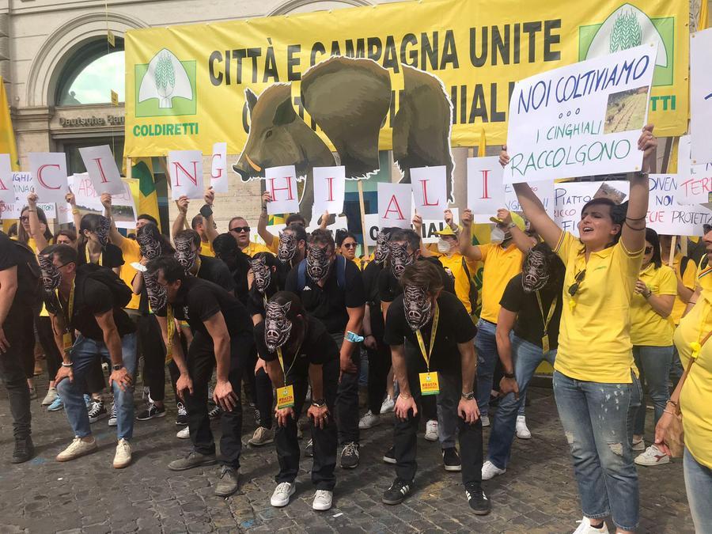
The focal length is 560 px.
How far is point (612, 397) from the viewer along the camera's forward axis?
292 centimetres

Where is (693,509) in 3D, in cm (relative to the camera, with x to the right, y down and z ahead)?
(143, 102, 236)

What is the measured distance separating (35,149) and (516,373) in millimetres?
12570

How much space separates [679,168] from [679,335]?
3.11 m

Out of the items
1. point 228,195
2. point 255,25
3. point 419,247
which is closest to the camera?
point 419,247

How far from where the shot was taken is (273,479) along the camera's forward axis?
14.3 feet

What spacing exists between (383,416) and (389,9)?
5.04 meters

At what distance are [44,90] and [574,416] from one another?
13393mm

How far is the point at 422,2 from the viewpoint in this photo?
6969mm

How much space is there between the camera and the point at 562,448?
16.1ft

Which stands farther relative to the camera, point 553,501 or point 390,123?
point 390,123

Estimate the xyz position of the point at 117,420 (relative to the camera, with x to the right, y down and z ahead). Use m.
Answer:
(-2.10, 1.35, 4.91)

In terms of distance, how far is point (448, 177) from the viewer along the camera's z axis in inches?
277

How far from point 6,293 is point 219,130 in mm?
3741

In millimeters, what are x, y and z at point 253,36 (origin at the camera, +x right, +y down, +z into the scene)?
(-1405, -3158, 7633)

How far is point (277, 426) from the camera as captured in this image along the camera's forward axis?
3.97 m

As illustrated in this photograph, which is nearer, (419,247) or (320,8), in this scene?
(419,247)

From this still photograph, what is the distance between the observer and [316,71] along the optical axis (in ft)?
24.5

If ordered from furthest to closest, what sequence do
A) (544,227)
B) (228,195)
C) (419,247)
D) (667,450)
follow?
(228,195), (419,247), (544,227), (667,450)

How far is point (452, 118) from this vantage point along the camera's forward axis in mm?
6961

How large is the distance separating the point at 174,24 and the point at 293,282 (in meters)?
9.24

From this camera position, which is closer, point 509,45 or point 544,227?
point 544,227

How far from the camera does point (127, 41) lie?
7.97 m
